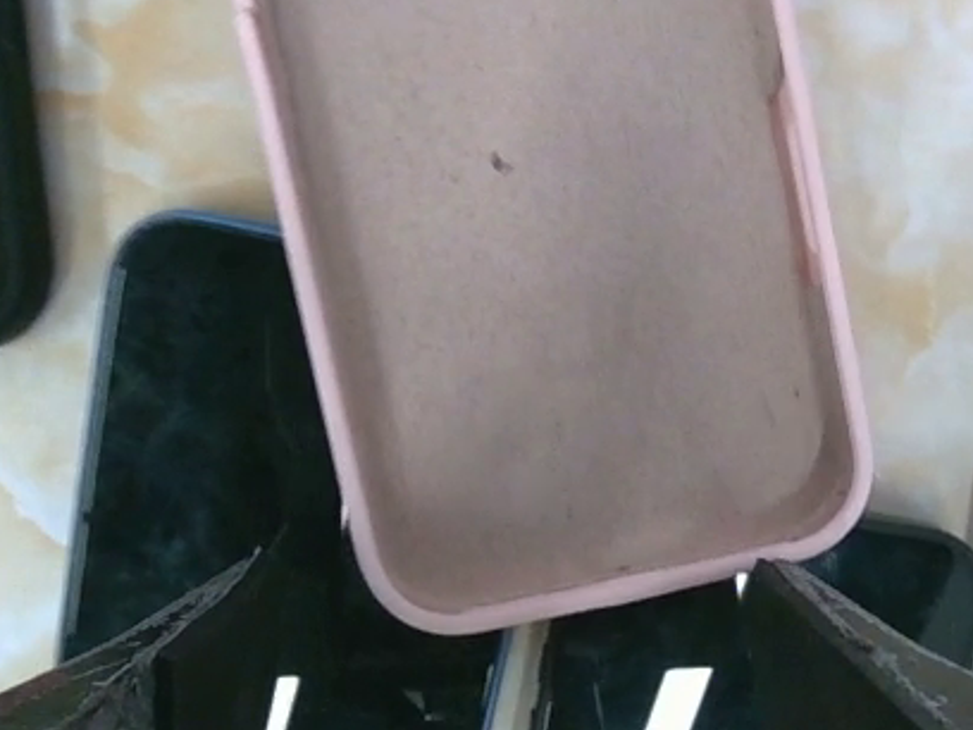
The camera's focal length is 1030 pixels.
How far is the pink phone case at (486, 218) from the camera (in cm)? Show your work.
Actual span ≈ 8.3 cm
Endpoints: (288, 259), (816, 150)
Apparent span = sqrt((816 - 288)^2 + (259 - 150)^2) = 539 px
Distance from the camera = focal length * actual span / apparent span = 1030 * 8.3 / 539 = 15.9 cm
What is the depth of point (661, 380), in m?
0.170
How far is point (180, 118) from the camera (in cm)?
15.8
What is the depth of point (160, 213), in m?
0.155
